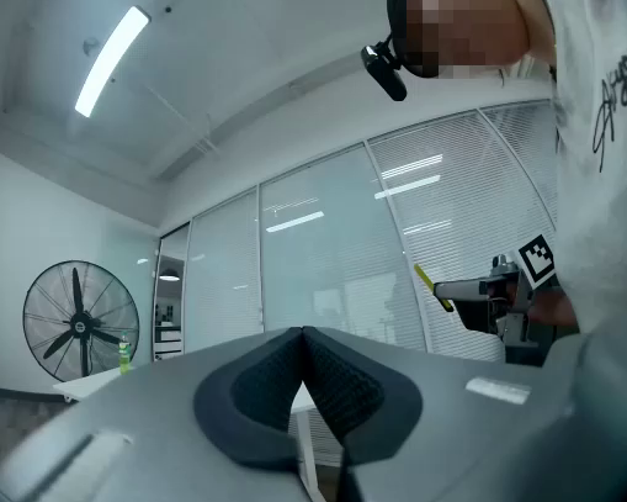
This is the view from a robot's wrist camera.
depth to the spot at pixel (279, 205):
1.64 m.
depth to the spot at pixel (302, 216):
1.51 m.
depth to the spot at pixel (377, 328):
1.10 m.
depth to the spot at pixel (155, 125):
1.74 m.
